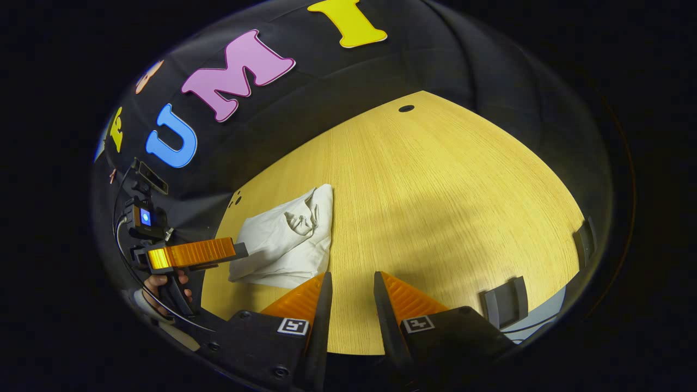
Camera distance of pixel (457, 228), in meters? 0.202
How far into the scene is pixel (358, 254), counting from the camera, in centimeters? 26.6
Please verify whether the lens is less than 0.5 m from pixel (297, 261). yes
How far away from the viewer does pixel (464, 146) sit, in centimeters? 27.4
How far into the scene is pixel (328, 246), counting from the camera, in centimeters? 30.0
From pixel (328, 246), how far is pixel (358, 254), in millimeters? 62
